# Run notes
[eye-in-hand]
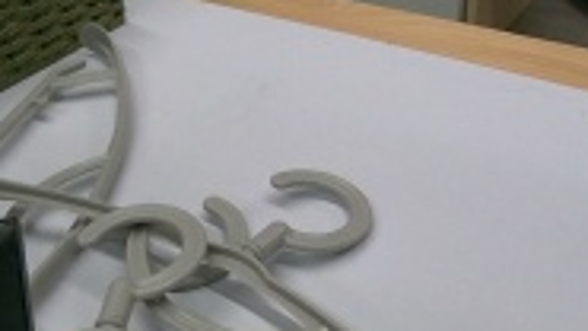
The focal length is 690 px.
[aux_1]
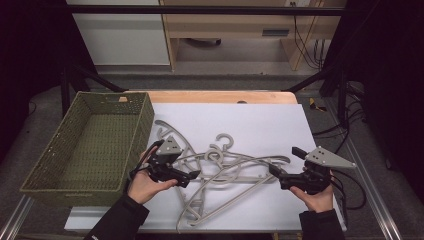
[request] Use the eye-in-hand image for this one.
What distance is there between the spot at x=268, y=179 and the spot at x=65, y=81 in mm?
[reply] 198
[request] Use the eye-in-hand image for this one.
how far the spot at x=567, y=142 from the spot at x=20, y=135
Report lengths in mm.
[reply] 344
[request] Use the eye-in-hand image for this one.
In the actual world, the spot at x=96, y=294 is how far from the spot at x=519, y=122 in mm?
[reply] 264
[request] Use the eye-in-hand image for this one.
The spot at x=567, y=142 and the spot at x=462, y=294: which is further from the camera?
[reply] spot at x=567, y=142
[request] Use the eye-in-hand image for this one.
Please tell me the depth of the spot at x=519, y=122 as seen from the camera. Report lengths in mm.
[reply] 421
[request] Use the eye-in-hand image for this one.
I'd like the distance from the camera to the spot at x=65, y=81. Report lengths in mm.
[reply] 504
